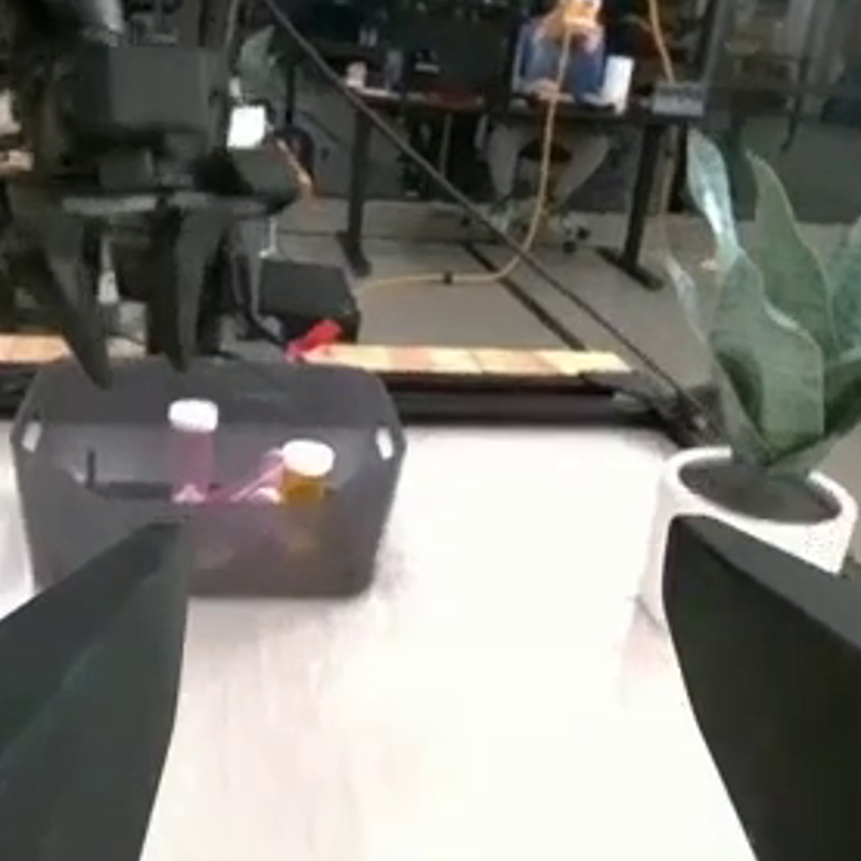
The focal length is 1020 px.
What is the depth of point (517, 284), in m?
3.49
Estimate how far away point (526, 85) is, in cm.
341.0
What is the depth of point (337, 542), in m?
0.50
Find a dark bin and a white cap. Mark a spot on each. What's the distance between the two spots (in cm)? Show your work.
Dark bin: at (91, 433), depth: about 59.3 cm
White cap: at (194, 411), depth: about 57.0 cm
Offset in the image plane: about 6.5 cm
Depth offset = 59.3 - 57.0 = 2.3 cm
Distance = sqrt(offset in the image plane^2 + depth offset^2) = sqrt(6.5^2 + 2.3^2) = 6.9 cm
